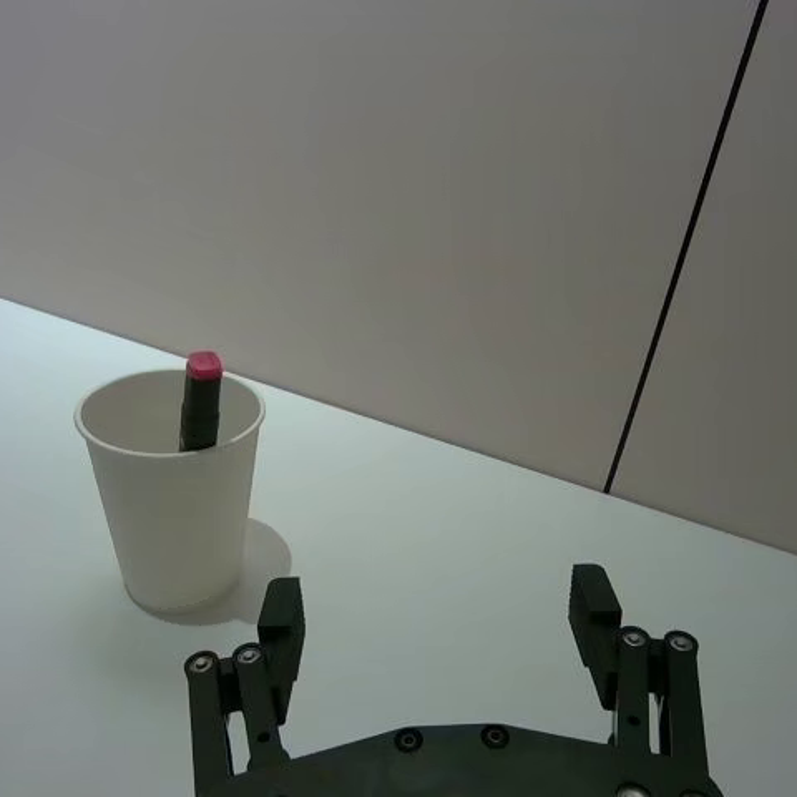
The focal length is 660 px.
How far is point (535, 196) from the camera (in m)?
0.43
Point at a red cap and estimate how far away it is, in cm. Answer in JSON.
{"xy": [205, 366], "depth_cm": 27.0}
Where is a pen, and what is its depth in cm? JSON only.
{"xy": [198, 435], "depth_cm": 29.0}
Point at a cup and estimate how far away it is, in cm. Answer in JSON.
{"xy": [176, 507], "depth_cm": 30.6}
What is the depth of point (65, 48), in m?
0.52
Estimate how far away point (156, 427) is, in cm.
35.7
